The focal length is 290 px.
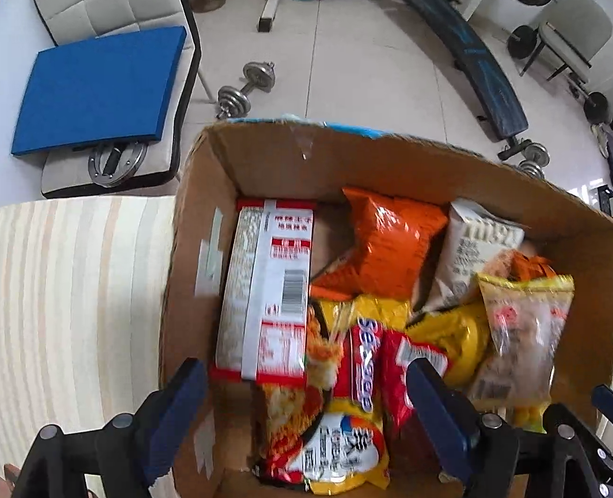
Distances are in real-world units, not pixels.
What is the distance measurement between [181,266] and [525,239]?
314mm

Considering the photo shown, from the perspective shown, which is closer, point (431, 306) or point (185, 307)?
point (185, 307)

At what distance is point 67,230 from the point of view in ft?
0.749

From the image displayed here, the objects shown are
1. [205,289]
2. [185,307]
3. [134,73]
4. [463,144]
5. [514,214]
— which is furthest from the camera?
[463,144]

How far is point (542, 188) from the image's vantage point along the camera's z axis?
0.138 m

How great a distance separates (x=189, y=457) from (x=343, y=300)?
0.148 meters

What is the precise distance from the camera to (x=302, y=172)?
0.177m

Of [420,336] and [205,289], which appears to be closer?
[205,289]

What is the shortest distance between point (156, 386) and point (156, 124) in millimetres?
513

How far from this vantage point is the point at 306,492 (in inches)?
6.97

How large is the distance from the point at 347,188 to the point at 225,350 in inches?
5.15

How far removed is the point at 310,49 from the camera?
112.3cm

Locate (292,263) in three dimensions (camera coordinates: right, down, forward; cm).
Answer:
(-0.9, 1.0, 20.0)

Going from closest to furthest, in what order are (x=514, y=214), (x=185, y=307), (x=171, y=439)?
(x=171, y=439)
(x=185, y=307)
(x=514, y=214)

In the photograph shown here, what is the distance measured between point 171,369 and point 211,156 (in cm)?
11.1

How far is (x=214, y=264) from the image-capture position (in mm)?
178

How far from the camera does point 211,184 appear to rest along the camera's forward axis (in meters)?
0.157

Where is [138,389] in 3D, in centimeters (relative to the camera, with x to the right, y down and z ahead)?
(-15.7, 12.6, 21.3)

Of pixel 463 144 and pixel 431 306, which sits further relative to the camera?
pixel 463 144

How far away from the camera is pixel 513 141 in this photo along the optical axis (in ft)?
3.600

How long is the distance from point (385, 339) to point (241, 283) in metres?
0.107

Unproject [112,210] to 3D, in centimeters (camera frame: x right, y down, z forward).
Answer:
(-18.6, -4.2, 23.5)

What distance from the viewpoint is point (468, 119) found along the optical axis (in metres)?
1.125
